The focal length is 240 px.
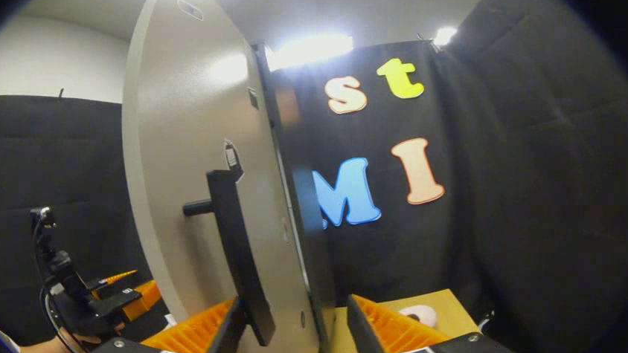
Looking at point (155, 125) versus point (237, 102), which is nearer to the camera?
point (155, 125)

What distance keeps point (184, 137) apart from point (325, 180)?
0.844 m

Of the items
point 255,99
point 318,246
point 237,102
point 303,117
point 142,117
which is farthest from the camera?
point 303,117

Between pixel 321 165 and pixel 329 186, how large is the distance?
4.25 inches

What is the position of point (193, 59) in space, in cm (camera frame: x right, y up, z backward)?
(-10.7, 12.7, -17.5)

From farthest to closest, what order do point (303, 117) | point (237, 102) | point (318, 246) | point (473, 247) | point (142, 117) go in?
point (303, 117), point (473, 247), point (318, 246), point (237, 102), point (142, 117)

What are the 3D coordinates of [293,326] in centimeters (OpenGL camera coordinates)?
(-2.5, -24.9, -28.3)

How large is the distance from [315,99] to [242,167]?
886 millimetres

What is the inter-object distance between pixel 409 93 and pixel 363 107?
0.231m

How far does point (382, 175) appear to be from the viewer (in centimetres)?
92.3

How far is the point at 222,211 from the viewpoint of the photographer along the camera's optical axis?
12.0 cm

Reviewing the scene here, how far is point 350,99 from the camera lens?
1009 mm

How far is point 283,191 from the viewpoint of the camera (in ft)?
1.363

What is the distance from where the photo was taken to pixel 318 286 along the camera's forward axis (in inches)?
17.15

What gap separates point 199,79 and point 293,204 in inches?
11.44

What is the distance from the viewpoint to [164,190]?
0.375 ft

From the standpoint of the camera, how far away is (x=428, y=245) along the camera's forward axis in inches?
32.84

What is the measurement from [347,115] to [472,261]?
880mm

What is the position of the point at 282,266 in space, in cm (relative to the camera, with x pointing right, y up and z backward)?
(-4.3, -14.4, -31.2)

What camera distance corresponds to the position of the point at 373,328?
91 millimetres

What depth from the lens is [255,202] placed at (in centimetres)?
27.1

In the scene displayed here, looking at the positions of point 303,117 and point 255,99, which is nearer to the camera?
point 255,99
